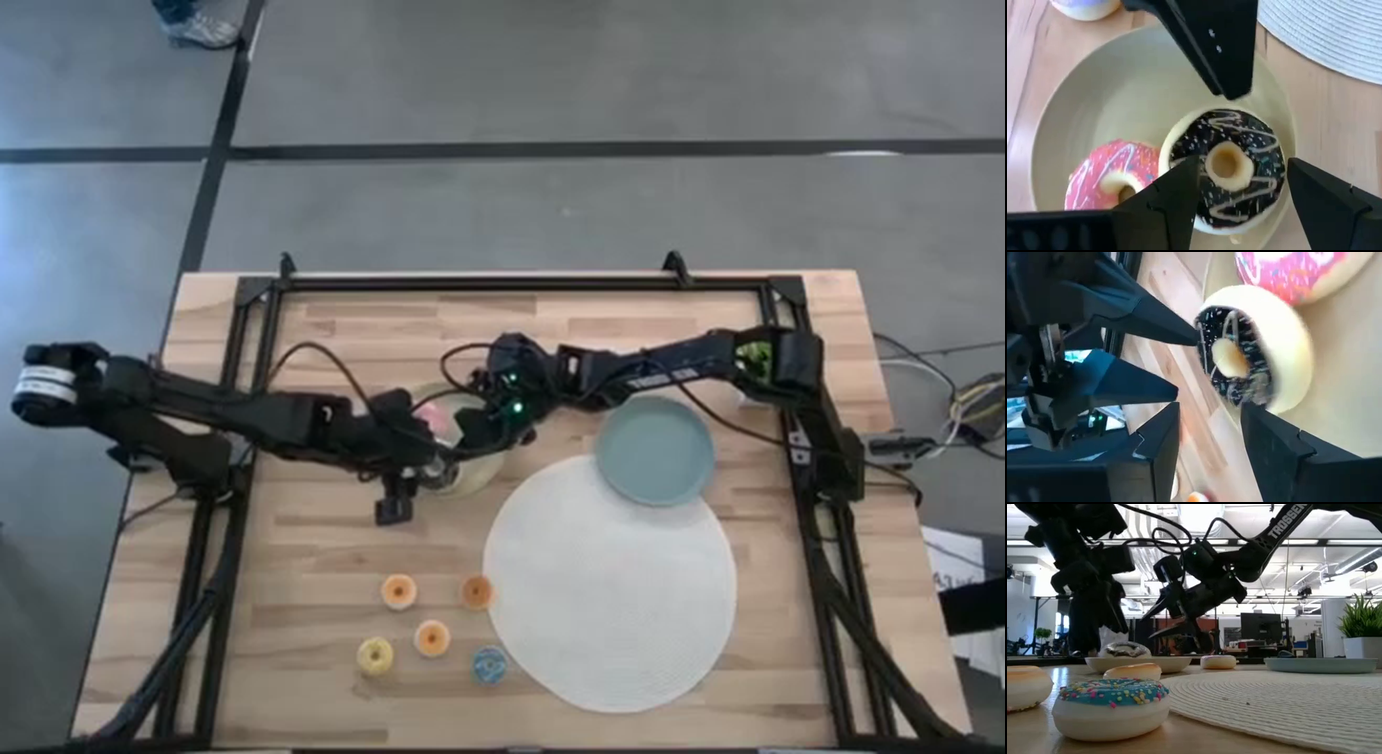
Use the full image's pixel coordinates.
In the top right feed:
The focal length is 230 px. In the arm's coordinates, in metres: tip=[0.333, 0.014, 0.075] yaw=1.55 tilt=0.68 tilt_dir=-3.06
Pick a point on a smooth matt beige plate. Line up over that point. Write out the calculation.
Smooth matt beige plate: pixel (1106, 90)
Going straight down, the gripper lands at: (1246, 173)
Error right in the image: about -0.120 m
Error up in the image: about 0.077 m
Image right, in the arm's axes = (cos(yaw), sin(yaw)) = (cos(1.55), sin(1.55)) = (0.021, 1.000)
Image up, in the arm's axes = (-sin(yaw), cos(yaw)) = (-1.000, 0.021)
Move = error right * image right + error up * image up = -0.120 * (0.021, 1.000) + 0.077 * (-1.000, 0.021) = (-0.080, -0.118) m
Target = tip + move = (0.333, 0.014) + (-0.080, -0.118) = (0.253, -0.104) m
Length of the move = sqrt((-0.080)^2 + (-0.118)^2) = 0.143 m
Lined up to begin with (within 0.02 m)? 0.143 >= 0.02, so no
